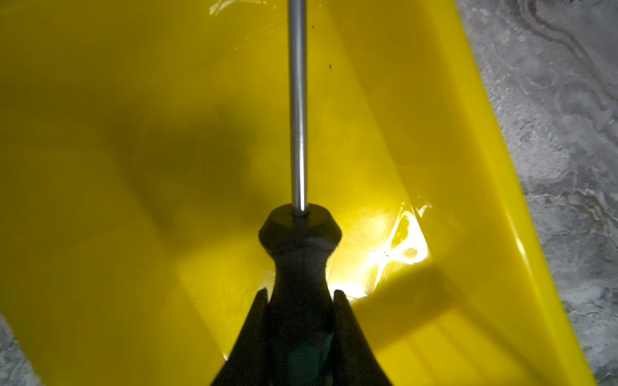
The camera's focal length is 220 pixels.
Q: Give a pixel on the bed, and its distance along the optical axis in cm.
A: Not in this picture.
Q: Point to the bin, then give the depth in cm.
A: <134, 167>, 13.5 centimeters
